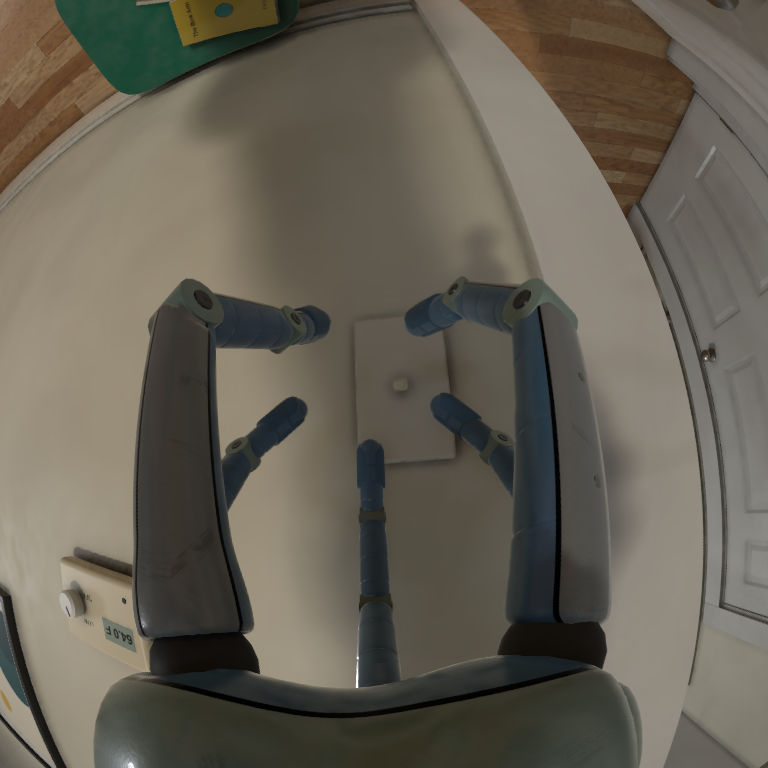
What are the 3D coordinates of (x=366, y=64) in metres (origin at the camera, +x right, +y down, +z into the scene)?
(-0.030, -0.544, 0.432)

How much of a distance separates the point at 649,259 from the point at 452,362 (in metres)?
1.89

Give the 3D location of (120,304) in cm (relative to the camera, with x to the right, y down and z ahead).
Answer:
(-32.9, -9.9, 35.2)

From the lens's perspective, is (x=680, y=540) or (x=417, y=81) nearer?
(x=680, y=540)

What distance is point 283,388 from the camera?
28.3 centimetres

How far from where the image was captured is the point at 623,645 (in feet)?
0.55

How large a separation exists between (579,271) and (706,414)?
155.6cm

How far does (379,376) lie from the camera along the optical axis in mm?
266

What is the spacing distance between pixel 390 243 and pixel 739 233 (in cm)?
148.3

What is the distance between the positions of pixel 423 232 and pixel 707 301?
158.5 cm

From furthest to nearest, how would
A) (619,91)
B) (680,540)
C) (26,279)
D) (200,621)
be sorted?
1. (619,91)
2. (26,279)
3. (680,540)
4. (200,621)

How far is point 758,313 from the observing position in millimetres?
759

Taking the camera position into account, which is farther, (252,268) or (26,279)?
(26,279)

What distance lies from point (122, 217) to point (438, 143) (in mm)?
482

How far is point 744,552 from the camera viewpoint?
0.78 metres

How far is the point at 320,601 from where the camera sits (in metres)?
0.23

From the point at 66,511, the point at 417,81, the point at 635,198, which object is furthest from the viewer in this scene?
the point at 635,198

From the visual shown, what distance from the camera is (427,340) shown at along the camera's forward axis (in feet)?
0.88

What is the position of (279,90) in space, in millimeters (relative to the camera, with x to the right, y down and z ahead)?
(-179, -502, 444)

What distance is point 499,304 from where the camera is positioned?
8.7cm

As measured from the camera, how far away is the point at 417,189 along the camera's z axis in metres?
0.32

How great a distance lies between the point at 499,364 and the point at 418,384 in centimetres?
6.5

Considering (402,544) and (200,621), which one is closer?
(200,621)
